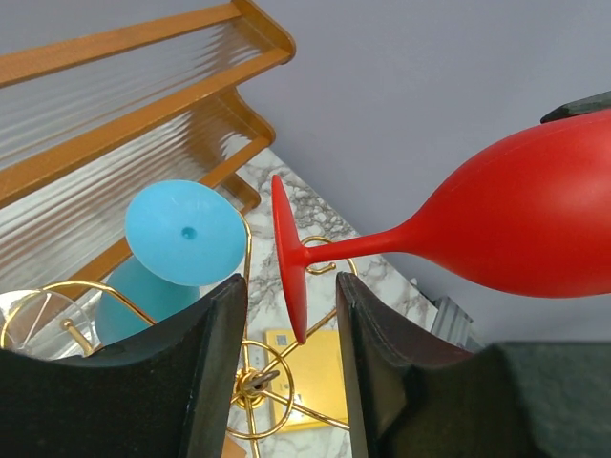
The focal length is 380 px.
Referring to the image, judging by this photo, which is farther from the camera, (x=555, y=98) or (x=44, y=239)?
(x=555, y=98)

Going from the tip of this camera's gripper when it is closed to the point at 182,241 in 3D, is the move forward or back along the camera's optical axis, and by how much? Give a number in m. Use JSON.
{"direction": "forward", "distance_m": 0.081}

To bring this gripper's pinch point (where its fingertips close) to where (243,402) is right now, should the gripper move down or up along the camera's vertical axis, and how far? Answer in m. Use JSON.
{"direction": "down", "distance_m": 0.082}

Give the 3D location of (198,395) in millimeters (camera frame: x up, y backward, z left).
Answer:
(-34, -78, 23)

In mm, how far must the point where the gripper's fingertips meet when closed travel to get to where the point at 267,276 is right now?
521

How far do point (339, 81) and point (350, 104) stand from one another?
49mm

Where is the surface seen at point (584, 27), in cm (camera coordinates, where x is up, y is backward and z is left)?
(28.9, -51.8, -38.5)

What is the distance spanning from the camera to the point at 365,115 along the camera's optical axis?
0.743 m

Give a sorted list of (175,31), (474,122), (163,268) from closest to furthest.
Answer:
(163,268) < (175,31) < (474,122)

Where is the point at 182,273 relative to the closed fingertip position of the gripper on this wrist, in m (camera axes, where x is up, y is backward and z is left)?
(-0.004, -0.068, 0.066)

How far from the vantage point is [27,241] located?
492 millimetres

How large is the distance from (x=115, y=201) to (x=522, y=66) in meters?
0.670

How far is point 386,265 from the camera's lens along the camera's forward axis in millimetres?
836

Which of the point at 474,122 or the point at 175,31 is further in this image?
the point at 474,122

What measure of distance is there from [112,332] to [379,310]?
267 mm

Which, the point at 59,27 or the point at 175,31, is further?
the point at 59,27

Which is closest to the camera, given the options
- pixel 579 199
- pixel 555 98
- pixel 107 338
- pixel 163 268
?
pixel 579 199

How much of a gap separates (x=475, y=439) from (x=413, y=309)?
0.818 meters

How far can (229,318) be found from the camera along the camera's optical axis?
107 mm

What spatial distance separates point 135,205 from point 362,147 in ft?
2.049

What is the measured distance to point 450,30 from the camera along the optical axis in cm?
59.8

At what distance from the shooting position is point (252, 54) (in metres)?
0.508

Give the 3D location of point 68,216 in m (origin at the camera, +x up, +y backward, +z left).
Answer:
(0.026, -0.537, 0.349)

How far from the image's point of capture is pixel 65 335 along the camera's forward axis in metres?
0.183

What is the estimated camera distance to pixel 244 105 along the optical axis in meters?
0.591

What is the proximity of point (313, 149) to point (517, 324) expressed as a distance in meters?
0.607

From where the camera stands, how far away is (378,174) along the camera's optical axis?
0.801m
